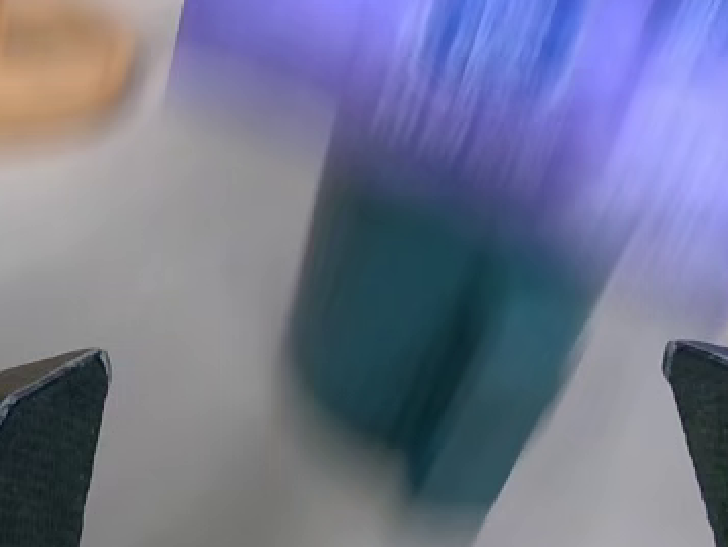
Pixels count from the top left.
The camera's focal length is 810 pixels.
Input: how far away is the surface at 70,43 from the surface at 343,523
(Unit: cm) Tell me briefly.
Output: 21.7 centimetres or so.
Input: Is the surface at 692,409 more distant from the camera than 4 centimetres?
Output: Yes.
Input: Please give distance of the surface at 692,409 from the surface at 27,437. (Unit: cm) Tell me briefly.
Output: About 7.6 centimetres apart.
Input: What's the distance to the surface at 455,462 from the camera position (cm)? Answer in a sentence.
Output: The camera is 18.1 centimetres from the surface at 455,462.
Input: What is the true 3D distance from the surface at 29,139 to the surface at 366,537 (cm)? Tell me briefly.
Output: ~18.3 centimetres
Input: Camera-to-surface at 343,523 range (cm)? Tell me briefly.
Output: Roughly 17.6 centimetres.
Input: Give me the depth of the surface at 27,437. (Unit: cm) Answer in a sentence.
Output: That's 7.5 centimetres.
